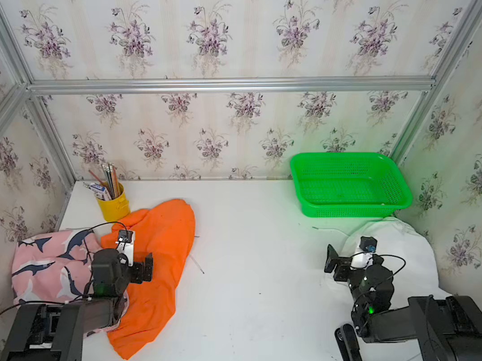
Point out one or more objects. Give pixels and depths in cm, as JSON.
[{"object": "green plastic basket", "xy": [328, 185], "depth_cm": 122.7}]
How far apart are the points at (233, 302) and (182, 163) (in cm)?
55.9
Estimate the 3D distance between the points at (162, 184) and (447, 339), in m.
1.00
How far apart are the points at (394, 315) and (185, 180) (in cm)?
85.4
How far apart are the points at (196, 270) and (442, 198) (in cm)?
77.7
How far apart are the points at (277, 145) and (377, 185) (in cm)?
39.9
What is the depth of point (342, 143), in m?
1.17
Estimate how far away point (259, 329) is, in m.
0.88
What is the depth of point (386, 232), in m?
1.02
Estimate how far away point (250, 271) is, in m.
0.98
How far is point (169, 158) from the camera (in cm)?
120.2
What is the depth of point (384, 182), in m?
1.19
